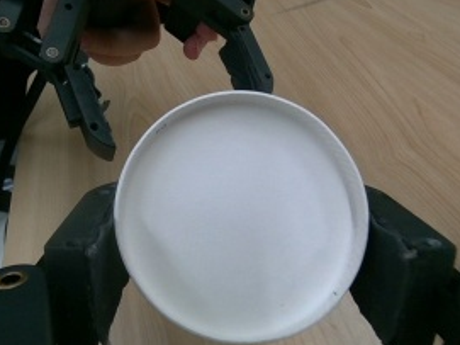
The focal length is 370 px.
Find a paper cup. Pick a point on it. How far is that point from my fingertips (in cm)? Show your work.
Where the fingertips would meet: at (230, 210), depth ≈ 11.2 cm
Paper cup: at (240, 201), depth ≈ 8.2 cm
Ahead = object depth - fingertip depth = 8.2 - 11.2 = -3.0 cm
Right of the fingertips ≈ 0.0 cm
Down from the fingertips ≈ -0.4 cm
Straight-line distance = √(ahead² + right² + down²) = √((-3.0)² + 0.0² + (-0.4)²) = 3.0 cm
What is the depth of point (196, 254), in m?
0.081
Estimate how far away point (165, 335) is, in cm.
22.1
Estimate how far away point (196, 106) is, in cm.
8.3
